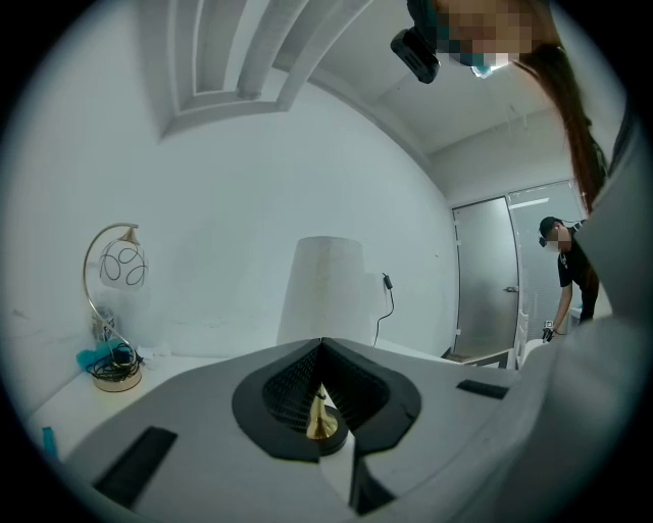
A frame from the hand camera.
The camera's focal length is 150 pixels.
What depth does the camera see pixel x=283, y=181 at? [millimetres] No need to be exact. Digits only.
643

Find any shade and give the pixel.
x=324, y=291

closer one? pixel x=320, y=274 / pixel x=247, y=246
pixel x=320, y=274

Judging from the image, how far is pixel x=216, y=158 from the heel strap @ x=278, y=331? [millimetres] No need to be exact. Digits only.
No heel strap in this image.

